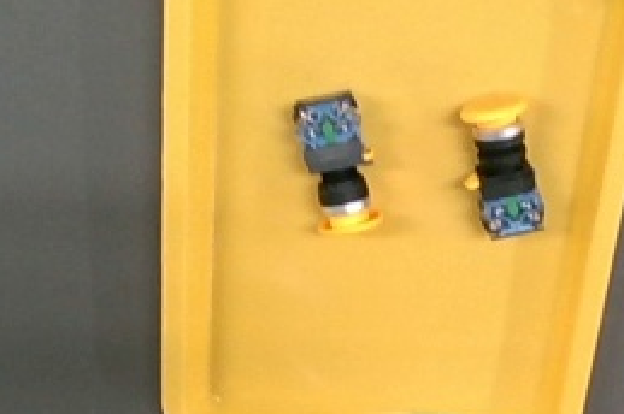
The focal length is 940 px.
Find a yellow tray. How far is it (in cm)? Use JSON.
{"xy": [418, 342], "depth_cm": 60.7}
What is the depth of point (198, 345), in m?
0.585
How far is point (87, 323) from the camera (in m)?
0.595
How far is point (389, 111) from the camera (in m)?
0.549
